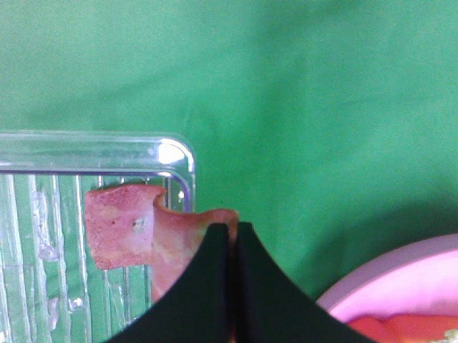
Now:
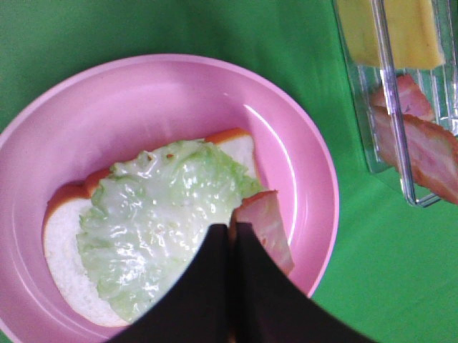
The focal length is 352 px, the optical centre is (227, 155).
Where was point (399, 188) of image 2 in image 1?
out of view
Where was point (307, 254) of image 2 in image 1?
out of view
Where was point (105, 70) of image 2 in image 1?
out of view
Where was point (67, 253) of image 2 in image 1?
out of view
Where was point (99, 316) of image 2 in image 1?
out of view
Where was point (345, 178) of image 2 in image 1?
out of view
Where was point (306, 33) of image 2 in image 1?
out of view
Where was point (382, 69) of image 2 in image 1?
out of view
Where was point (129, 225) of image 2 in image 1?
out of view
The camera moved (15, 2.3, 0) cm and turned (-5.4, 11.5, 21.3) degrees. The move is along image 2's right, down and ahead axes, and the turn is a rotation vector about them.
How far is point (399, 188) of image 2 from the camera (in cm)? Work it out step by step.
Match in image 1: out of view, so can't triangulate
Depth by eye ≈ 27.0 cm
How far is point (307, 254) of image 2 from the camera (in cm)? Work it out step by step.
Match in image 1: out of view, so can't triangulate
Depth by eye ≈ 24.7 cm
